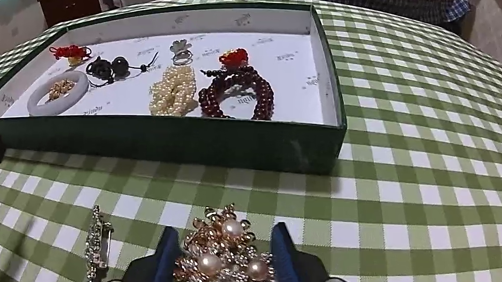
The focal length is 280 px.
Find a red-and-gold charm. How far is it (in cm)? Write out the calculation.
Location: (233, 58)
Opposite edges: (220, 63), (248, 54)
Size in the image = sqrt((248 - 220)**2 + (63 - 54)**2) = 29 px
Physical size ~ 2.5 cm
Distance from the camera = focal length * physical size / size in the image = 280 * 2.5 / 29 = 24.1 cm
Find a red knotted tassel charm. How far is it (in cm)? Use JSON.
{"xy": [70, 52], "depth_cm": 27.5}
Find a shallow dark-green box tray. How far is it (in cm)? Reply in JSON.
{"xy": [159, 144], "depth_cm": 15.7}
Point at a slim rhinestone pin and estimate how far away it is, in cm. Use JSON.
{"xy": [95, 244], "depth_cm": 12.8}
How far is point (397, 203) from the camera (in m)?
0.133
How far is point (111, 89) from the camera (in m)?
0.237
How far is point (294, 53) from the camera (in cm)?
25.0
